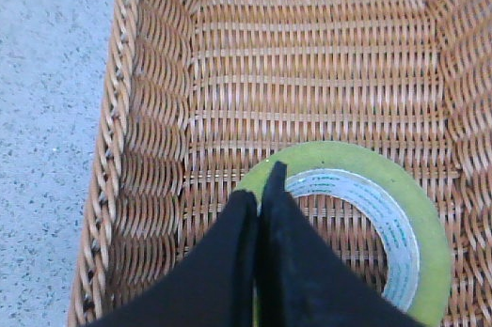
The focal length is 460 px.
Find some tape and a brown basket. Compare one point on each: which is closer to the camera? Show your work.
Tape: pixel (346, 172), depth ≈ 23.0 cm
Brown basket: pixel (387, 34), depth ≈ 32.3 cm
Depths: 23.0 < 32.3
Closer: tape
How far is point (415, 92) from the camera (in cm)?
30.6
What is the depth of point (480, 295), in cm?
25.8
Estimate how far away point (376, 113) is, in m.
0.300
